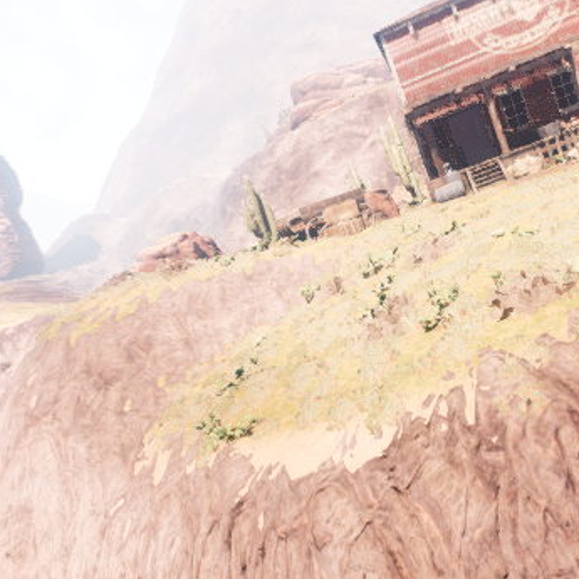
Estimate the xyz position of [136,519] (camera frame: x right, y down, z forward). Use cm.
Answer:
(-293, 461, 1140)

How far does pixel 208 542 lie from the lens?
923 centimetres

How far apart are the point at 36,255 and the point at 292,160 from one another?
130 feet

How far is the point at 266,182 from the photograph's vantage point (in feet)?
203

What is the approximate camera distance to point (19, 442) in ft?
46.6

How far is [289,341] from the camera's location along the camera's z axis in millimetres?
13823

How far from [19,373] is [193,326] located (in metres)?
5.10

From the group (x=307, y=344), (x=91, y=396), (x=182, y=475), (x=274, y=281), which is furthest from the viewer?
(x=274, y=281)

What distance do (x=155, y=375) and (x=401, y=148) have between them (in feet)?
62.0

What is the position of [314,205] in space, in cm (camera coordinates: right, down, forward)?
(104, -302, 1950)

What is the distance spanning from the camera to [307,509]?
798 centimetres

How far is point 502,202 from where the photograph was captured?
14.1 m

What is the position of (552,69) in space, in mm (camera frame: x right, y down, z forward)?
(10184, -8506, 19373)

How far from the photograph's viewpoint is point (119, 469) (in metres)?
12.9

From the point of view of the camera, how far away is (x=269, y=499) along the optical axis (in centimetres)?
856

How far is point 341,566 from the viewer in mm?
7218

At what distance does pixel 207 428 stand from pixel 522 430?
21.5 feet

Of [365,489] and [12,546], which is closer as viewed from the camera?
[365,489]

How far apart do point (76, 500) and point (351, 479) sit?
24.8ft

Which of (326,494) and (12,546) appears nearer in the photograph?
(326,494)

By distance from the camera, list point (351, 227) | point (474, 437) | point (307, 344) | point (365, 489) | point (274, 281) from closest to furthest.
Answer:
point (474, 437) → point (365, 489) → point (307, 344) → point (274, 281) → point (351, 227)

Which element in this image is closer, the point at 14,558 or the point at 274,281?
the point at 14,558

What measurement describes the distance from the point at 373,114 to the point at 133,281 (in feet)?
129
